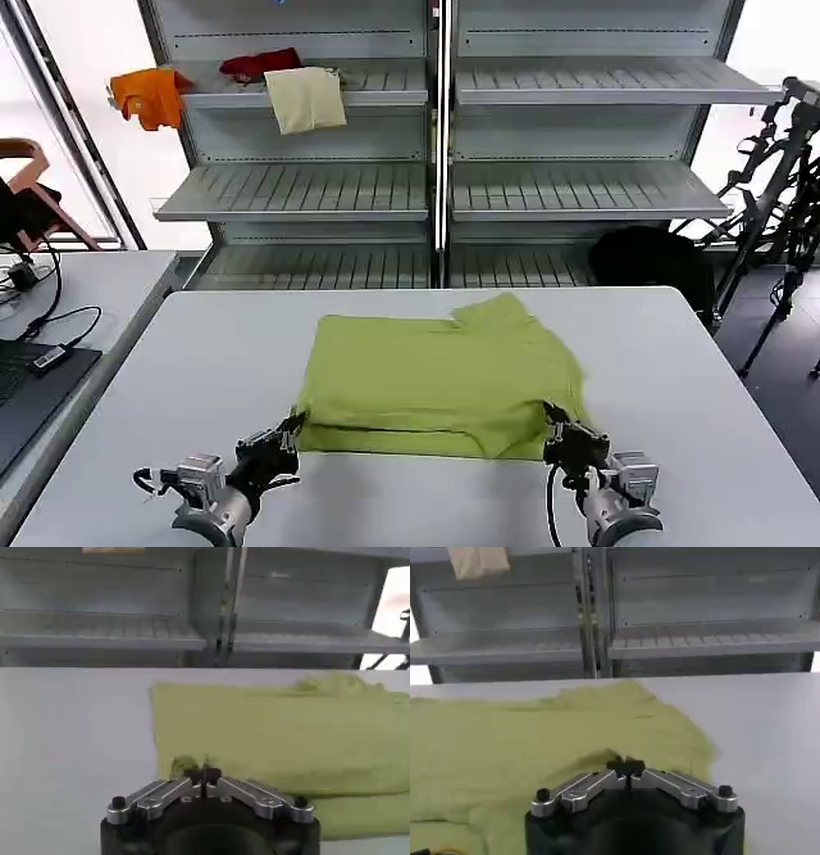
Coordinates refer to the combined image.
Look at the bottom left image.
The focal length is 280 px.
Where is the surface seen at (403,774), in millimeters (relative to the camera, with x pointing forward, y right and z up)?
(319, 219, -81)

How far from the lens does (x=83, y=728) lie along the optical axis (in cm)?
34.2

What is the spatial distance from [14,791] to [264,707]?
34.3cm

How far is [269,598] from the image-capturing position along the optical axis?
1.39 metres

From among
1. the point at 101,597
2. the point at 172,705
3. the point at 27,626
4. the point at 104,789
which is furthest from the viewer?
the point at 101,597

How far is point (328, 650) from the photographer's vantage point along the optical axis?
1.16 metres

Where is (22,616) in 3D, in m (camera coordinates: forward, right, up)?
(1.073, -0.751, 0.345)

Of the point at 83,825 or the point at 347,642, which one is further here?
the point at 347,642

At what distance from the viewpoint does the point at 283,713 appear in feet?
1.42

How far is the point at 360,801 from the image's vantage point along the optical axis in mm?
283

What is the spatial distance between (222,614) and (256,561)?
57.8 centimetres

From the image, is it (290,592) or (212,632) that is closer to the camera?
(212,632)

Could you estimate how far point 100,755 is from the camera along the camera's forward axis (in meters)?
0.30

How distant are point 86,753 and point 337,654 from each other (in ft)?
5.10

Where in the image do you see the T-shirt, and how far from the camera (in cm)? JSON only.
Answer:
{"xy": [292, 739], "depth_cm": 36.8}

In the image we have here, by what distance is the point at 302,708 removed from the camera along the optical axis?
1.495 ft

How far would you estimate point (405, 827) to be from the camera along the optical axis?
26.0 cm

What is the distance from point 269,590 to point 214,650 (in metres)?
0.62
